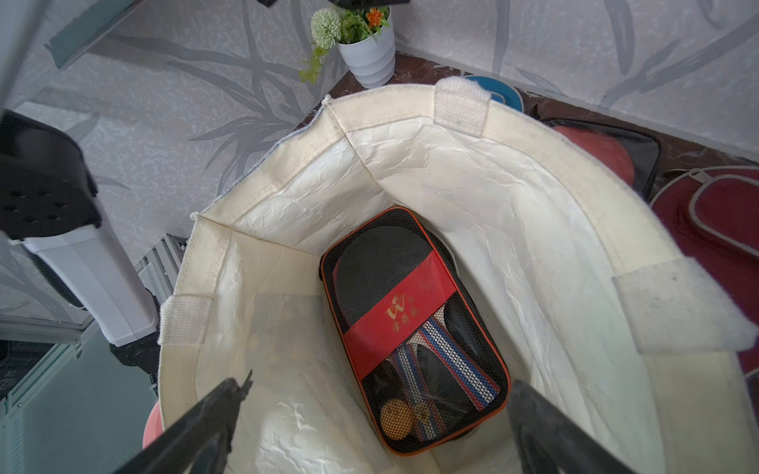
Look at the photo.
With 20 cm more along my pointing direction, would I still be short of the black-and-red case @ <431, 372>? True or false? False.
what sideways move puts the gripper in line with the black-and-red case @ <431, 372>, in centimetres? 7 cm right.
